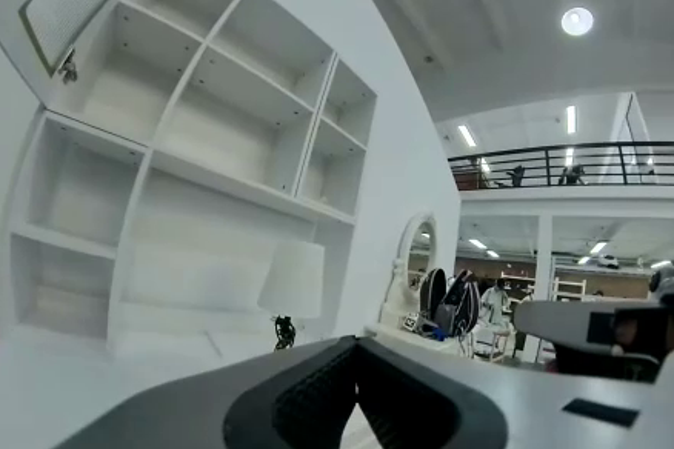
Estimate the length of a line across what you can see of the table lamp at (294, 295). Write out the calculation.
Real size ≈ 14.1 cm
Opposite edges: (261, 293), (320, 298)
Size in pixels = √((320 − 261)² + (298 − 293)²) = 59 px
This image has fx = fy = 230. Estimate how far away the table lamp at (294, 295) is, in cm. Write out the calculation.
Distance from the camera = focal length × real size / size in pixels = 230 × 14.1 / 59 = 55.0 cm
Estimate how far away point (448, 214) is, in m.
2.339
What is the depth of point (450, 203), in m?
2.380
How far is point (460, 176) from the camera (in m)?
4.770
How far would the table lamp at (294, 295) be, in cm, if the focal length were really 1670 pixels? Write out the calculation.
Distance from the camera = focal length × real size / size in pixels = 1670 × 14.1 / 59 = 399.1 cm
